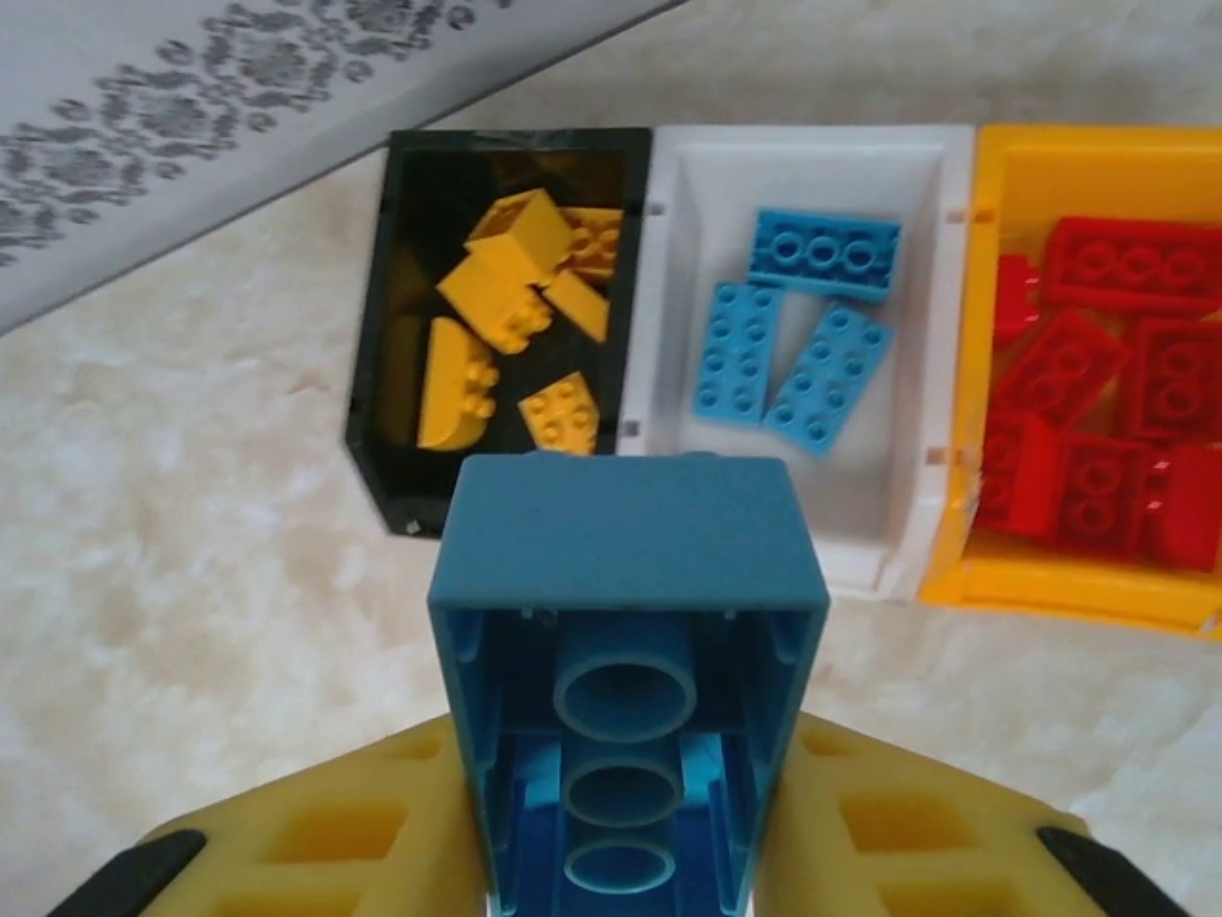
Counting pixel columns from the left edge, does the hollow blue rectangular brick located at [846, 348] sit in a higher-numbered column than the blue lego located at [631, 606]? Yes.
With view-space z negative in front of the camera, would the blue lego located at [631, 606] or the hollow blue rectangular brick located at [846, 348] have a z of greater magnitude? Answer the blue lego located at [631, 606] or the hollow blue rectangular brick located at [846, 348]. The hollow blue rectangular brick.
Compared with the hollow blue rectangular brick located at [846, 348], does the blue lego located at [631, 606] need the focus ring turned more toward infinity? No.
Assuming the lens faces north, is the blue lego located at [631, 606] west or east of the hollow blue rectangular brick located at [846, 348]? West.
